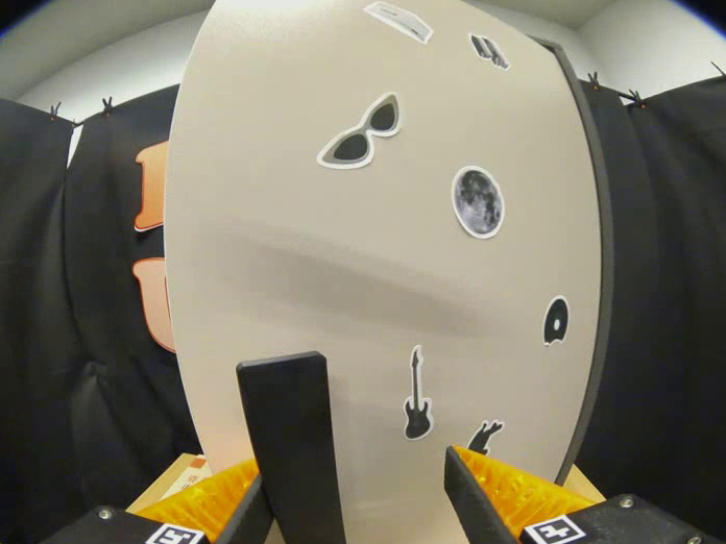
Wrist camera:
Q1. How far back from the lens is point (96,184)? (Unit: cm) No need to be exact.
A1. approximately 73 centimetres

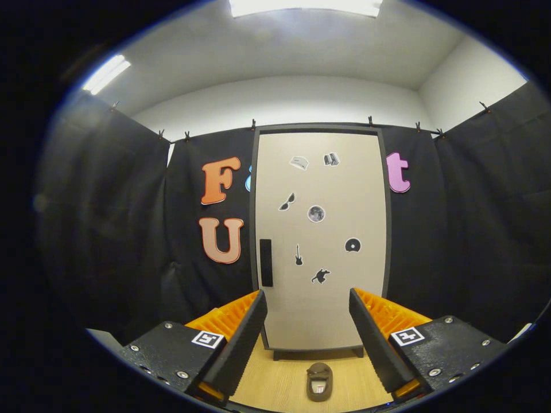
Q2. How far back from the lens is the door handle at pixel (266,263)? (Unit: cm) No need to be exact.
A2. approximately 46 centimetres

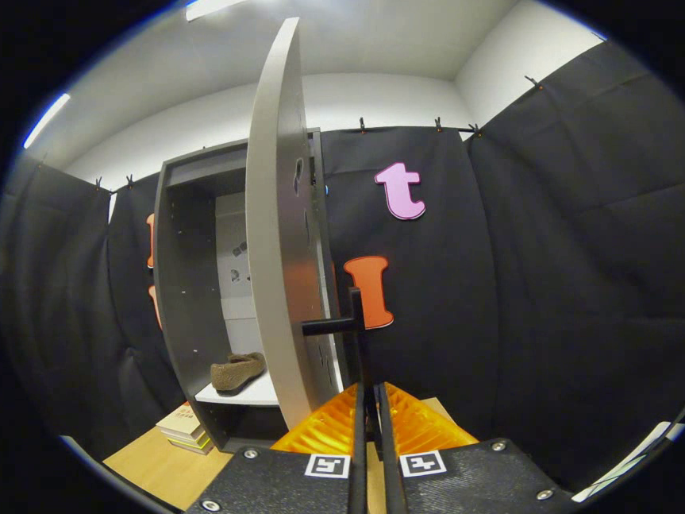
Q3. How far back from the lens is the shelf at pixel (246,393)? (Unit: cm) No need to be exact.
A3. approximately 45 centimetres

